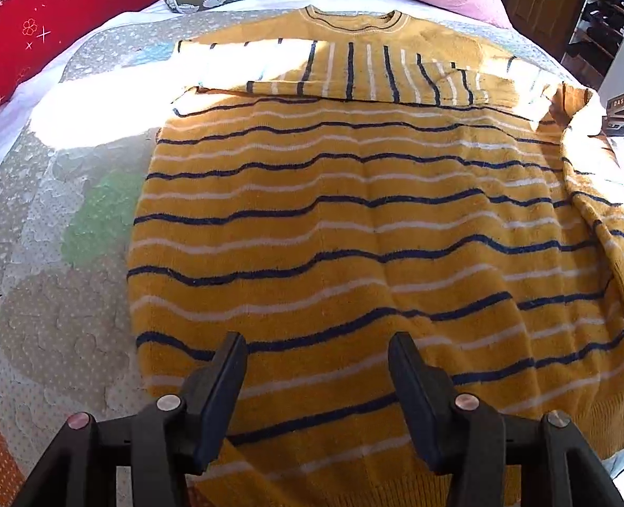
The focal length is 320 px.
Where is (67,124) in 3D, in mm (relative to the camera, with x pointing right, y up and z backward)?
(-275, 144, -263)

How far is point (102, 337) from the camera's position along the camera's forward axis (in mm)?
150

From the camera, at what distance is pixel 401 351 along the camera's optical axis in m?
0.10

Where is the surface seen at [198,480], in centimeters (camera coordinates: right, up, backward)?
(-5.0, -9.9, -10.9)

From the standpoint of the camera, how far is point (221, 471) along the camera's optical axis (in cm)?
10.9

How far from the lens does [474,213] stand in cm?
19.1

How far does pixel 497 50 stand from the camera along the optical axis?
0.30 m

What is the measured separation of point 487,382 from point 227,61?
0.36 meters

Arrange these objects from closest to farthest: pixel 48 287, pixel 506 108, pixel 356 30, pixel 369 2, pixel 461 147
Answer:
pixel 48 287, pixel 461 147, pixel 506 108, pixel 356 30, pixel 369 2

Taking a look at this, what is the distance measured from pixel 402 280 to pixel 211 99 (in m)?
0.23

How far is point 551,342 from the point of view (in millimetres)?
144

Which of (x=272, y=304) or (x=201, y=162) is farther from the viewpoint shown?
(x=201, y=162)

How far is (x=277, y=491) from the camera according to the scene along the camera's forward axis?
108 millimetres

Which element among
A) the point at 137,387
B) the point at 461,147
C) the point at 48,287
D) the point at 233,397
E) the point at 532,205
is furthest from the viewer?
the point at 461,147

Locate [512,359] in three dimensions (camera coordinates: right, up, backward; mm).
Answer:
(99, -53, -132)

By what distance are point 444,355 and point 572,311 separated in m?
0.11

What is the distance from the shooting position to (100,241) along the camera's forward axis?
0.617 feet

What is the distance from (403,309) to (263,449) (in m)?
0.09

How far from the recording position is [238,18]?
1.259ft

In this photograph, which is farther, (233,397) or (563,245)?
(563,245)

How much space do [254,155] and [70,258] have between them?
152 millimetres

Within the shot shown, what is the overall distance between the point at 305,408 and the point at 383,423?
1.33 inches

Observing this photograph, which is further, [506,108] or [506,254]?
[506,108]
